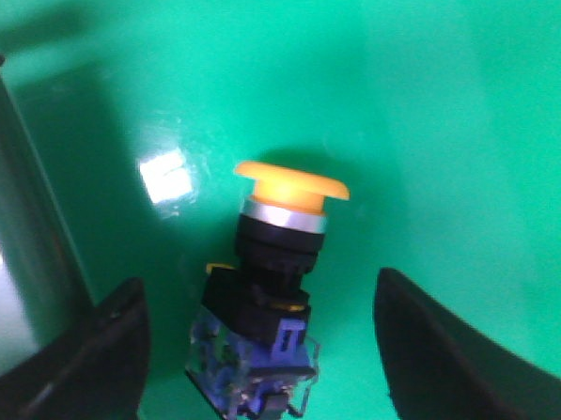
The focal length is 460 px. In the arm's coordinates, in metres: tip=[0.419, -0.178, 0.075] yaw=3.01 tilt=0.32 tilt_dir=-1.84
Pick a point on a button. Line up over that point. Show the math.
Button: pixel (283, 224)
Spot straight below the gripper: (266, 293)
Error right in the image ≈ 0.006 m
Error up in the image ≈ 0.019 m
Image right, in the arm's axes = (cos(yaw), sin(yaw)) = (cos(3.01), sin(3.01)) = (-0.991, 0.131)
Image up, in the arm's axes = (-sin(yaw), cos(yaw)) = (-0.131, -0.991)
Move = error right * image right + error up * image up = 0.006 * (-0.991, 0.131) + 0.019 * (-0.131, -0.991) = (-0.008, -0.018) m
Goal = tip + move = (0.419, -0.178) + (-0.008, -0.018) = (0.411, -0.196) m
Distance to move = sqrt((-0.008)^2 + (-0.018)^2) = 0.01970 m
Lined up to begin with (within 0.02 m)? 0.01970 < 0.02, so yes
